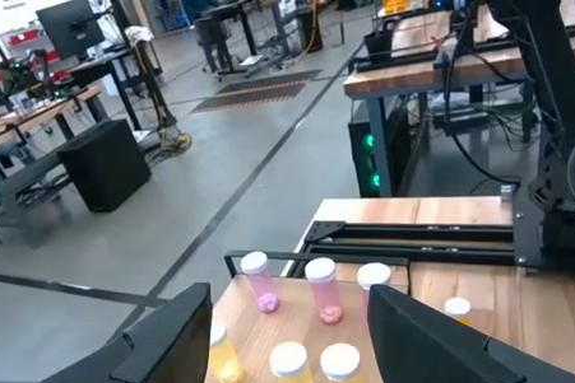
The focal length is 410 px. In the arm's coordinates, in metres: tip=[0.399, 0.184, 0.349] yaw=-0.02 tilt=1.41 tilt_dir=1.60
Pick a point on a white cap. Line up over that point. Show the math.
White cap: at (341, 355)
Spot straight below the gripper: below the image
Error right in the image ≈ 0.002 m
Error up in the image ≈ 0.114 m
Image right, in the arm's axes = (cos(yaw), sin(yaw)) = (cos(-0.02), sin(-0.02)) = (1.000, -0.020)
Image up, in the arm's axes = (-sin(yaw), cos(yaw)) = (0.020, 1.000)
Move = error right × image right + error up × image up = 0.002 × (1.000, -0.020) + 0.114 × (0.020, 1.000) = (0.004, 0.114) m
Goal = tip + move = (0.399, 0.184) + (0.004, 0.114) = (0.403, 0.298) m
Distance to move = √(0.004² + 0.114²) = 0.114 m
Lined up already (within 0.02 m)? 0.114 ≥ 0.02, so no
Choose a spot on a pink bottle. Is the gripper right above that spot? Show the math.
Pink bottle: at (255, 261)
Spot straight below the gripper: below the image
Error right in the image ≈ -0.058 m
Error up in the image ≈ 0.246 m
Image right, in the arm's axes = (cos(yaw), sin(yaw)) = (cos(-0.02), sin(-0.02)) = (1.000, -0.020)
Image up, in the arm's axes = (-sin(yaw), cos(yaw)) = (0.020, 1.000)
Move = error right × image right + error up × image up = -0.058 × (1.000, -0.020) + 0.246 × (0.020, 1.000) = (-0.053, 0.247) m
Goal = tip + move = (0.399, 0.184) + (-0.053, 0.247) = (0.346, 0.431) m
Distance to move = √((-0.053)² + 0.247²) = 0.253 m
Lined up (within 0.02 m)? 0.253 ≥ 0.02, so no
